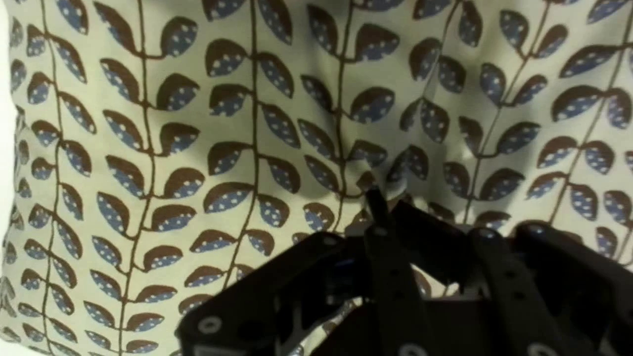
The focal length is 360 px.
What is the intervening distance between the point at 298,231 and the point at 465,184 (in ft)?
0.247

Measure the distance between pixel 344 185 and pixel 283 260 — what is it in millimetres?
51

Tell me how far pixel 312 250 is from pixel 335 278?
1.4 cm

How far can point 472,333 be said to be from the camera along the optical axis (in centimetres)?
8.4

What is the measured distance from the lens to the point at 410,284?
9.2 cm

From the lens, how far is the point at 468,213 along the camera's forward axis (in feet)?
0.511

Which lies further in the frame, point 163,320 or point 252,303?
point 163,320

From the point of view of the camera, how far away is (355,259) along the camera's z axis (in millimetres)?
121

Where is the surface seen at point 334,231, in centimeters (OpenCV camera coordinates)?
(0.7, 2.3, 16.2)

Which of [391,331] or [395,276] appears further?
[395,276]

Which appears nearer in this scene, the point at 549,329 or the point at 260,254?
the point at 549,329

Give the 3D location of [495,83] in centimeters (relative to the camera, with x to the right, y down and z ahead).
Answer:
(6.4, -3.5, 13.3)

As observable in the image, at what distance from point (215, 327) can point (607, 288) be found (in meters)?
0.101

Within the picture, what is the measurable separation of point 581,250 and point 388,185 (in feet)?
0.221

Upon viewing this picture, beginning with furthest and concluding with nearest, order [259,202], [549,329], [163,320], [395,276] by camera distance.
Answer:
[163,320] → [259,202] → [395,276] → [549,329]

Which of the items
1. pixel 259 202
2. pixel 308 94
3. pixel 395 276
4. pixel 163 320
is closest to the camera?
pixel 395 276

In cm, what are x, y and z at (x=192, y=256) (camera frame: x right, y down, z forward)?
(-6.1, 3.7, 17.4)

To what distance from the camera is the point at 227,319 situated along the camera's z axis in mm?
86

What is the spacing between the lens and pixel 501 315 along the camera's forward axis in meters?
0.079

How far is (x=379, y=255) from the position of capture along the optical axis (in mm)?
105

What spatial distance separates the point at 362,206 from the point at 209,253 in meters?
0.077

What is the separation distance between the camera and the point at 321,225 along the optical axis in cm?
16.3

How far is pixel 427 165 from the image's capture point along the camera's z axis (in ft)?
0.506
